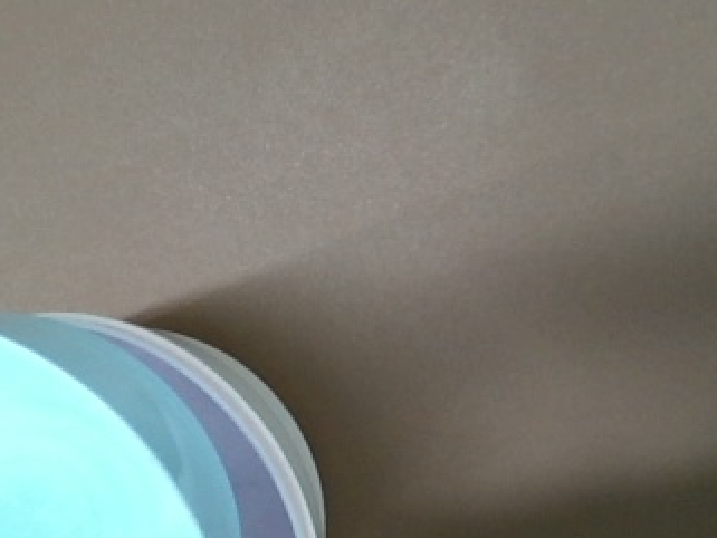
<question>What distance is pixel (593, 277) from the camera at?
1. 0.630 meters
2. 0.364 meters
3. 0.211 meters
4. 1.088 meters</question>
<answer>3</answer>
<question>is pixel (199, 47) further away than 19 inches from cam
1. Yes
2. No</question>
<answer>2</answer>
